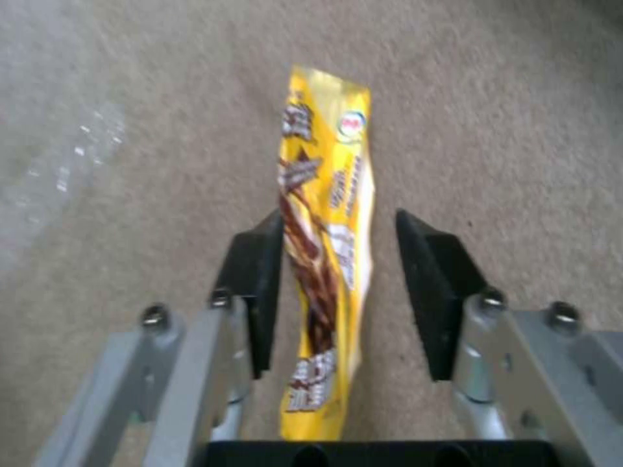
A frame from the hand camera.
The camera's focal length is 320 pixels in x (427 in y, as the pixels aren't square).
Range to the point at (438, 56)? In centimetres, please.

28.0

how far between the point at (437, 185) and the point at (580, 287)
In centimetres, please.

11.5

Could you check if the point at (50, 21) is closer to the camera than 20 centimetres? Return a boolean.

false

